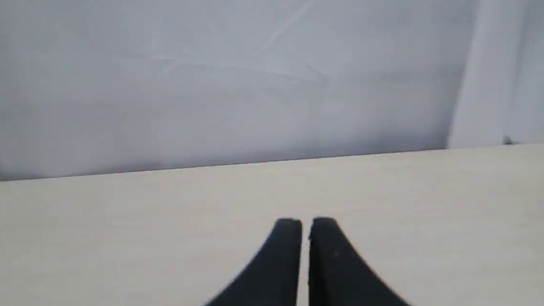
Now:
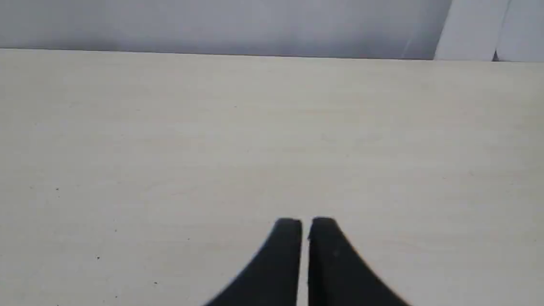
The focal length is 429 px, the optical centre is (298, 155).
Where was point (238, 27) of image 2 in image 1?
[266, 136]
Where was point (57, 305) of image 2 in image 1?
out of view
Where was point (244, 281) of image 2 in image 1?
on the gripper
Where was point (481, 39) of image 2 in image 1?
[490, 126]
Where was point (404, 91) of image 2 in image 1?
[421, 184]
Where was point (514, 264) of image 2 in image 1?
out of view
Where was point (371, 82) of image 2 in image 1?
[389, 177]
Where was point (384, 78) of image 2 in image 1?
[401, 172]
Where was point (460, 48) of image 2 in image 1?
[471, 136]
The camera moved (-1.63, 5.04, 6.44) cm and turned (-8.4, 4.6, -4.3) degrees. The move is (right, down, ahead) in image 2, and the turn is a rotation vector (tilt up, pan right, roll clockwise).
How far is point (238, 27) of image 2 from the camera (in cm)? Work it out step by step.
Same point in image 1: (266, 136)
Lens distortion: small
With the camera's turn undone = (266, 136) rotated by (8.4, -4.6, 4.3) degrees = (234, 68)
Shift in y = 68 - 27 = 41 px
Pixels from centre = 68 - 155 = -87 px
Depth = (focal length · move down - pixels from centre · move ahead) / shift = (429 · 5.04 - (-87) · 6.44) / 41 = (2162.16 - (-560.28)) / 41 = 2722.44 / 41 = 66.4 cm
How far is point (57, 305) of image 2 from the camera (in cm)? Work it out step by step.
Same point in image 1: out of view, so can't triangulate
Depth by eye ≈ 29.3 cm
